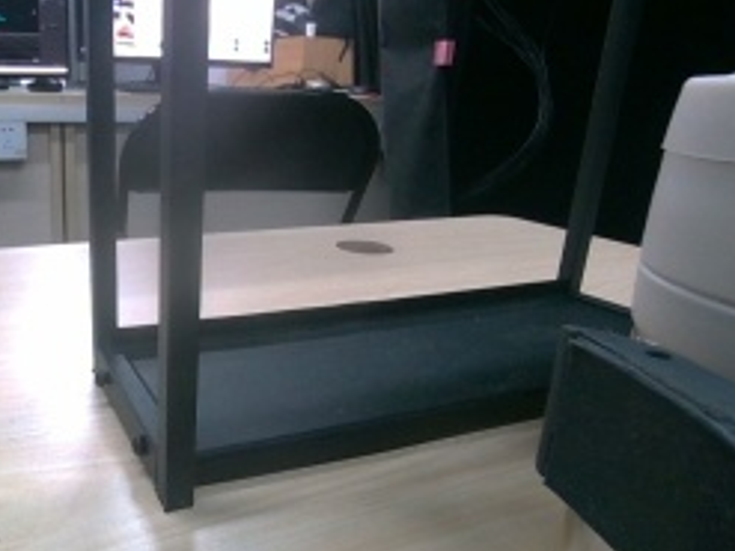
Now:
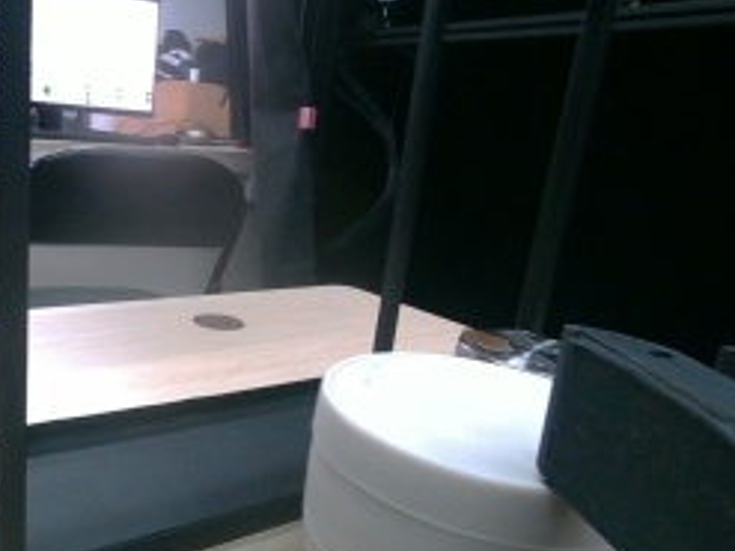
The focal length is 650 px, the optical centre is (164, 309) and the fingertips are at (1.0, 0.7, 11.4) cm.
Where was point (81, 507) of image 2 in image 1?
[246, 401]
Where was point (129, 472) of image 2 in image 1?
[295, 370]
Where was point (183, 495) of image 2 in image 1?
[358, 394]
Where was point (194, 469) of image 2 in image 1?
[367, 370]
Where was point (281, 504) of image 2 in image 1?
[472, 408]
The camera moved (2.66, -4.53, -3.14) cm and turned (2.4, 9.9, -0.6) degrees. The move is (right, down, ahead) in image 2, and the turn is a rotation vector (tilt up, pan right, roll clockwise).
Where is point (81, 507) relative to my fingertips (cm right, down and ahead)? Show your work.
In image 1: (246, 401)
Lens distortion: small
Without the rotation = (246, 401) rotated by (-2.4, -9.9, 0.6) degrees = (132, 429)
Shift in y = 429 − 507 = -78 px
Pixels from centre = 429 − 309 = 120 px
Depth = (focal length × move down − pixels from centre × move ahead) / shift = (650 × (-4.53) − 120 × (-3.14)) / (-78) = (-2944.5 − (-376.8)) / (-78) = -2567.7 / (-78) = 32.9 cm
Right of the camera = (x − centre x) × depth / focal length = (81 − 164) × 32.9 / 650 = -4.2 cm
Down from the camera = (y − centre y) × depth / focal length = (507 − 309) × 32.9 / 650 = 10.0 cm
From the fingertips = (right, down, depth) − fingertips = (-4.2, 10.0, 32.9) − (1.0, 0.7, 11.4) = (-5.2, 9.3, 21.5) cm
Would the fingertips close on that exact spot? no
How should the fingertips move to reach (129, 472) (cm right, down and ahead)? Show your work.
In image 1: (295, 370)
Lens distortion: small
Without the rotation = (295, 370) rotated by (-2.4, -9.9, 0.6) degrees = (181, 397)
Shift in y = 397 − 472 = -75 px
Pixels from centre = 397 − 309 = 88 px
Depth = (focal length × move down − pixels from centre × move ahead) / shift = (650 × (-4.53) − 88 × (-3.14)) / (-75) = (-2944.5 − (-276.32)) / (-75) = -2668.18 / (-75) = 35.6 cm
Right of the camera = (x − centre x) × depth / focal length = (129 − 164) × 35.6 / 650 = -1.9 cm
Down from the camera = (y − centre y) × depth / focal length = (472 − 309) × 35.6 / 650 = 8.9 cm
From the fingertips = (right, down, depth) − fingertips = (-1.9, 8.9, 35.6) − (1.0, 0.7, 11.4) = (-2.9, 8.2, 24.2) cm
Would the fingertips close on that exact spot? no
